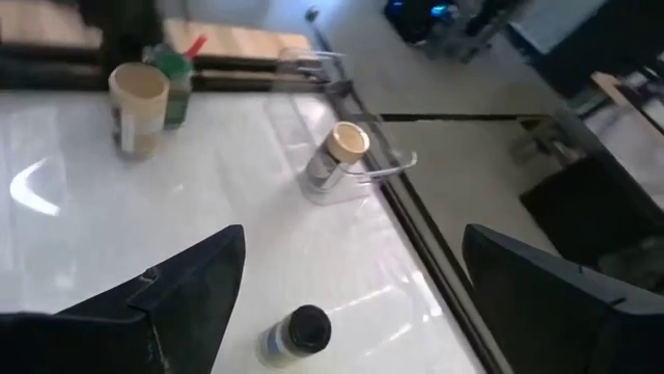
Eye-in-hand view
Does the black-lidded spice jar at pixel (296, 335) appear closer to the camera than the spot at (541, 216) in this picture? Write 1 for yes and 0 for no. 1
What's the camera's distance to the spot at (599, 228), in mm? 2294
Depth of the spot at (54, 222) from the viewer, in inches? 14.3
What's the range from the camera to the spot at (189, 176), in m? 0.469
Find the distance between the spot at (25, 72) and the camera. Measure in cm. 41.5
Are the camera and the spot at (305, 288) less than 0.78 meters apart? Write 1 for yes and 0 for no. 1
